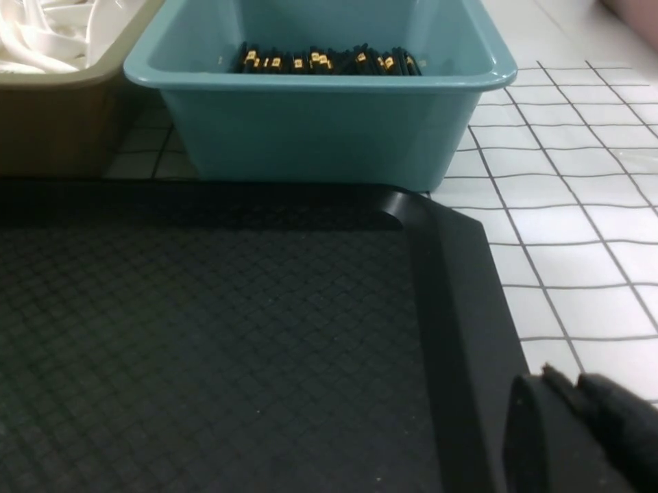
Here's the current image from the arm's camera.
Q: I need to know which of the point at (88,429) and the point at (424,84) is farther from the camera.
A: point at (424,84)
Q: which of the point at (86,398) and the point at (379,264) does the camera see from farther away
A: point at (379,264)
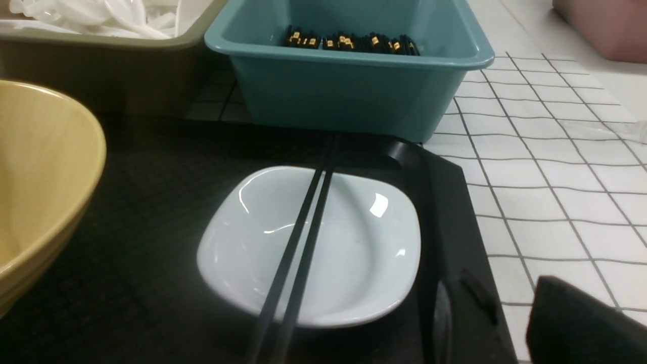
Q: I need to know which of the point at (599,89) and the point at (100,254) is farther from the camera.
A: point at (599,89)
Q: which of the point at (252,69) and the point at (151,241) does the camera see from farther away
A: point at (252,69)
